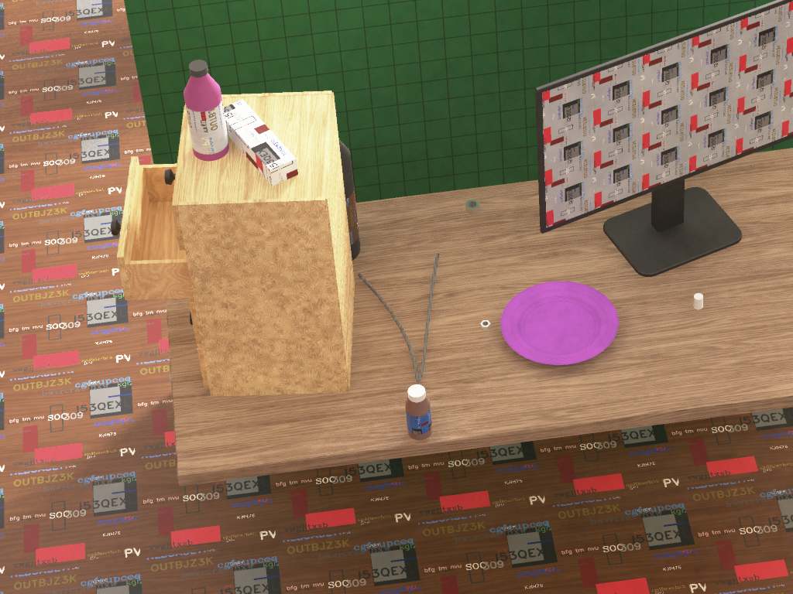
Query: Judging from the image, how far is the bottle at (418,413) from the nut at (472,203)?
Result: My estimate is 0.60 m.
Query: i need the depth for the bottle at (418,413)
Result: I'd estimate 4.25 m.
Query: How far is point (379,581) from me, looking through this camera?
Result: Roughly 4.96 m.
